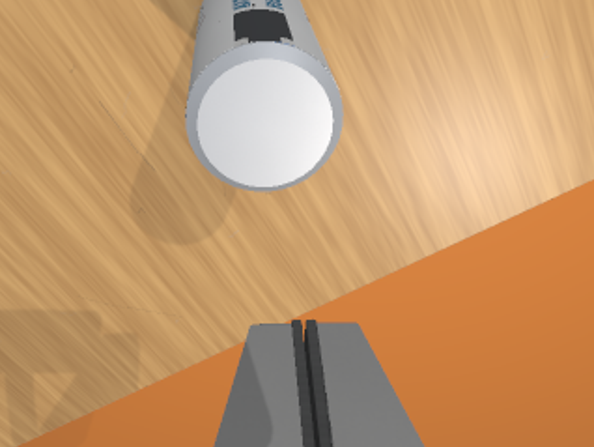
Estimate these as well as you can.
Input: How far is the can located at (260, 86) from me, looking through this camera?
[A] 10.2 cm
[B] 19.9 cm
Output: [B]
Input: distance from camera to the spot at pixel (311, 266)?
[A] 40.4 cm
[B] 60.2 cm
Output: [A]
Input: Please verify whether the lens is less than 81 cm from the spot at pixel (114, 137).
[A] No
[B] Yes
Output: [B]
